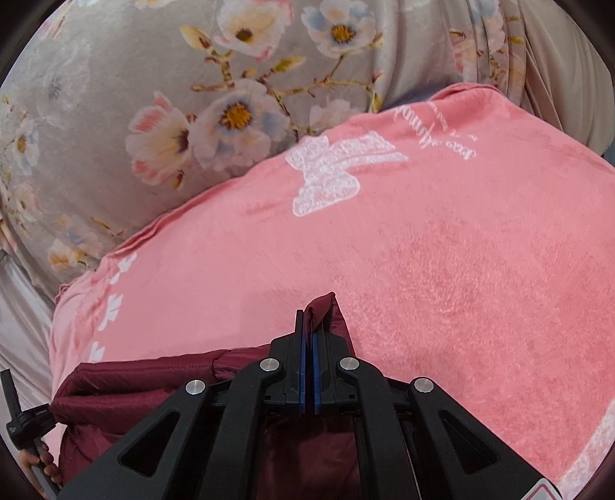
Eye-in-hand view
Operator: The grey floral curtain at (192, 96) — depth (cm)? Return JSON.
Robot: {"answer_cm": 34.8}
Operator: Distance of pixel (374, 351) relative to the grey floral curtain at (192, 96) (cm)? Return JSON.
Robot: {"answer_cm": 51.1}
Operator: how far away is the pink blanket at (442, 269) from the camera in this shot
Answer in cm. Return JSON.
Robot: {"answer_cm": 18.8}
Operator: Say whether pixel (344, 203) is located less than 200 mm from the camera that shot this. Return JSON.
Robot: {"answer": false}
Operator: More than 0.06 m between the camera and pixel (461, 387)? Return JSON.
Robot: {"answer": true}
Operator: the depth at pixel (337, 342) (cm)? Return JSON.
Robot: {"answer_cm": 9.8}
